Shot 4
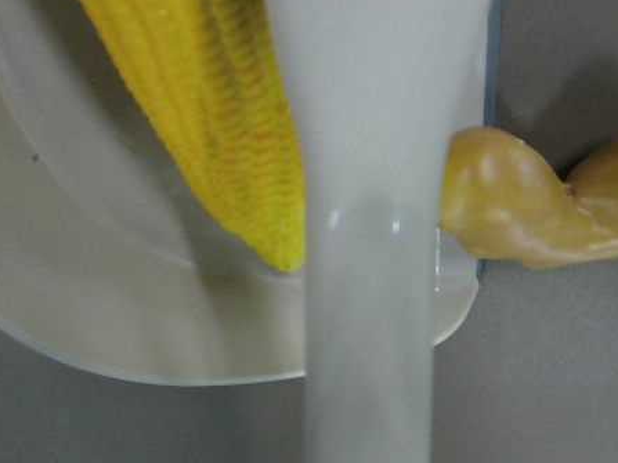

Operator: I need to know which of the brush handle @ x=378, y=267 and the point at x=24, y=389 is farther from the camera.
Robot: point at x=24, y=389
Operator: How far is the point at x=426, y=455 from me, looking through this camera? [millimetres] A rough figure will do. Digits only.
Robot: 121
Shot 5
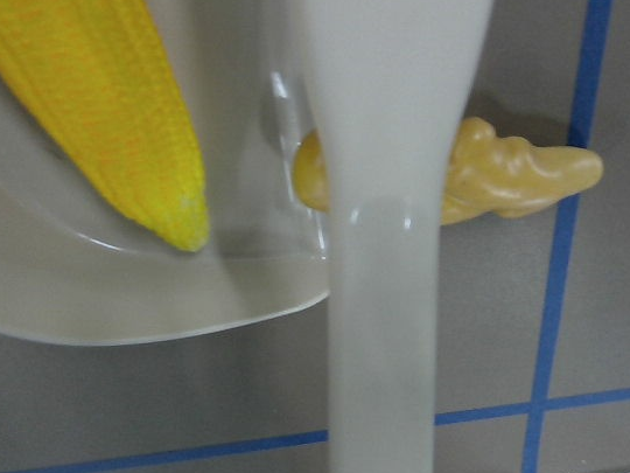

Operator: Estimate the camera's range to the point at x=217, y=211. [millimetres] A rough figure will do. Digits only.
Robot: 243
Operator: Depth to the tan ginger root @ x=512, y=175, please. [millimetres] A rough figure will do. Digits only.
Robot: 217
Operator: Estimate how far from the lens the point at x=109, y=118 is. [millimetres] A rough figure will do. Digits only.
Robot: 173
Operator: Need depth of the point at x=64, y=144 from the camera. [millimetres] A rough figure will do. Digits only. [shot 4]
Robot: 218
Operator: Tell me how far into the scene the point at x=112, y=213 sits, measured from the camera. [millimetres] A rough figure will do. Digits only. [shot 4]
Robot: 227
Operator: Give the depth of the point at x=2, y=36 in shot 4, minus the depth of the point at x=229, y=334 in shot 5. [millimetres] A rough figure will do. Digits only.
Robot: -85
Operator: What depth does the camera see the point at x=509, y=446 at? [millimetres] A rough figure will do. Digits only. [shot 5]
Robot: 340
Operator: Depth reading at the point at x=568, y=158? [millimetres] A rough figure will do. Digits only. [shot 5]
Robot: 221
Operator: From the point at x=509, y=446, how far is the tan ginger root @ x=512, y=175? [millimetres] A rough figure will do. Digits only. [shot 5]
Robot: 205
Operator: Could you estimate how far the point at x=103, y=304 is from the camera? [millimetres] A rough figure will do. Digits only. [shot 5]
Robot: 220
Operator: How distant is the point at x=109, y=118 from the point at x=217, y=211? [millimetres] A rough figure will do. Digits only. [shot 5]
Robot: 78
